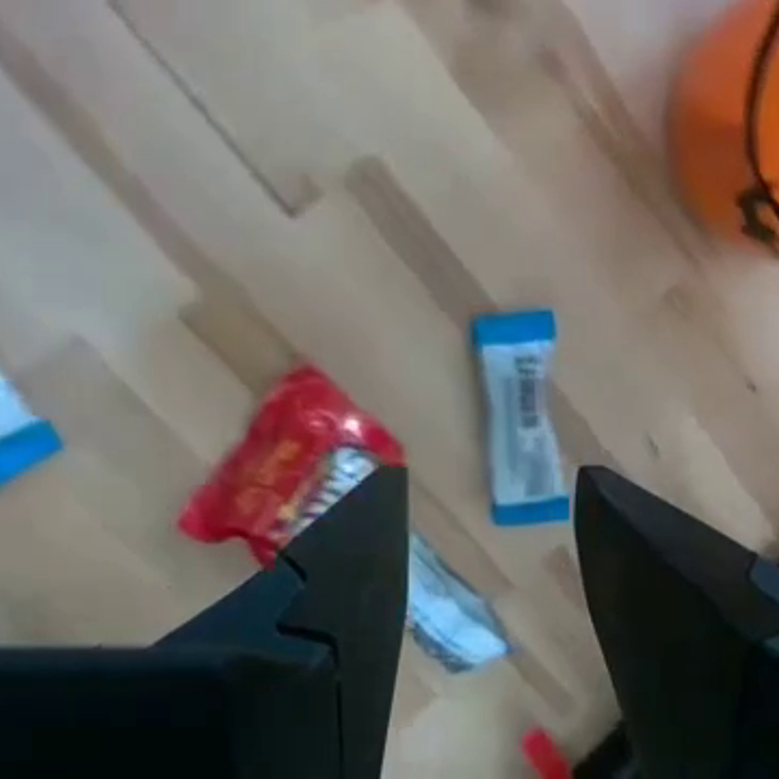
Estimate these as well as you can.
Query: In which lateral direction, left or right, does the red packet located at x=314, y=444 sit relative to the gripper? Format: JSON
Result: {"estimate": "left"}
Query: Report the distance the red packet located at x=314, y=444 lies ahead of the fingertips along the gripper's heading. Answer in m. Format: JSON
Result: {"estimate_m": 0.153}
